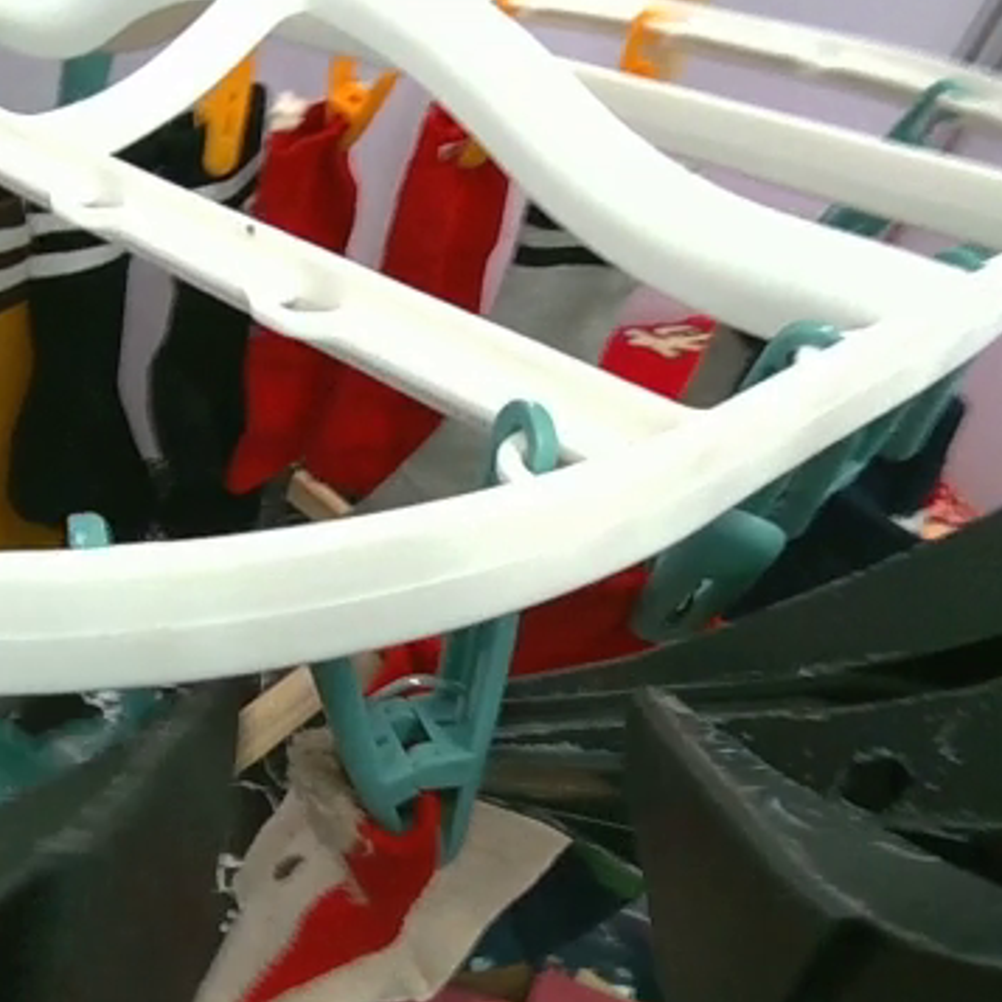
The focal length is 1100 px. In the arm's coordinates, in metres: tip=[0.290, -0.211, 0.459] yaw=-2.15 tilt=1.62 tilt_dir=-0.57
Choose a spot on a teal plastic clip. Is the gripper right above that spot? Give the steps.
Teal plastic clip: pixel (383, 745)
Going straight down, the gripper lands at: (430, 713)
Offset right in the image: about -0.004 m
Offset up in the image: about 0.001 m
Image right, in the arm's axes = (cos(yaw), sin(yaw)) = (cos(-2.15), sin(-2.15)) = (-0.547, -0.837)
Image up, in the arm's axes = (-sin(yaw), cos(yaw)) = (0.837, -0.547)
Move = offset right * image right + offset up * image up = -0.004 * (-0.547, -0.837) + 0.001 * (0.837, -0.547) = (0.003, 0.003) m
Goal = tip + move = (0.290, -0.211) + (0.003, 0.003) = (0.293, -0.208) m
Length of the move = sqrt(0.003^2 + 0.003^2) = 0.004 m
Lined up (within 0.02 m)? 0.004 < 0.02, so yes
